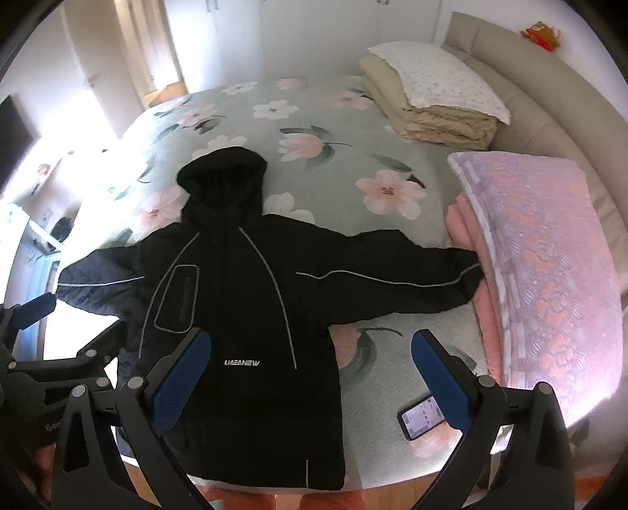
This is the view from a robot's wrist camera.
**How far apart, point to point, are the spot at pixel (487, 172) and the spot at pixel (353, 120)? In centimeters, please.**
61.5cm

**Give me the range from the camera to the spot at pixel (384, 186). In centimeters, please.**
67.6cm

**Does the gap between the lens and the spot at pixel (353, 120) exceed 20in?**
yep

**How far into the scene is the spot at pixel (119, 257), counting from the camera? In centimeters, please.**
52.8cm

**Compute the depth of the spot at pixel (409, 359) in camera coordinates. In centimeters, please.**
45.2cm

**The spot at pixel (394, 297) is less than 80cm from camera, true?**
yep

